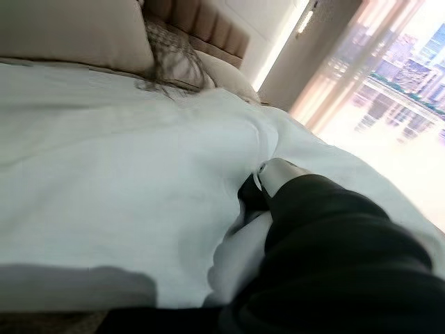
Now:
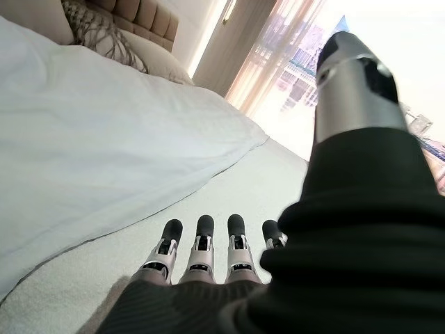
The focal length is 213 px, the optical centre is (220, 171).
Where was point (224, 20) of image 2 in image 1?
[297, 32]
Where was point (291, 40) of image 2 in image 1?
[374, 51]
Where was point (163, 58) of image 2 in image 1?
[233, 77]
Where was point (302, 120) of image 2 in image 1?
[383, 142]
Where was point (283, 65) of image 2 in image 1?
[361, 78]
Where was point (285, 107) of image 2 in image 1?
[361, 125]
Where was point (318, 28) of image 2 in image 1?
[408, 38]
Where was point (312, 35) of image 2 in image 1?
[401, 45]
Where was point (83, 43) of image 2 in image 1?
[161, 66]
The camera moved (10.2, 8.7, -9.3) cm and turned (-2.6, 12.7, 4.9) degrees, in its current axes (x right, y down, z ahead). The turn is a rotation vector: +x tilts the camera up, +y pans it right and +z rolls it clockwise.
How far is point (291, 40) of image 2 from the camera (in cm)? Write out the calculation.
Same point in image 1: (374, 51)
Lens distortion: small
Without the rotation = (374, 51) rotated by (2.6, -12.7, -4.9) degrees = (304, 43)
Parallax in x = 304 - 291 = 13 px
Pixels from centre = 304 - 220 = 84 px
Depth = (focal length · move right - pixels from centre · move ahead) / parallax = (213 · 10.2 - 84 · (-9.3)) / 13 = (2172.6 - (-781.2)) / 13 = 2953.8 / 13 = 227.2 cm
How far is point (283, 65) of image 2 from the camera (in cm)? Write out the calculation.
Same point in image 1: (361, 78)
Lens distortion: small
Without the rotation = (361, 78) rotated by (2.6, -12.7, -4.9) degrees = (295, 68)
Parallax in x = 295 - 283 = 12 px
Pixels from centre = 295 - 220 = 75 px
Depth = (focal length · move right - pixels from centre · move ahead) / parallax = (213 · 10.2 - 75 · (-9.3)) / 12 = (2172.6 - (-697.5)) / 12 = 2870.1 / 12 = 239.2 cm
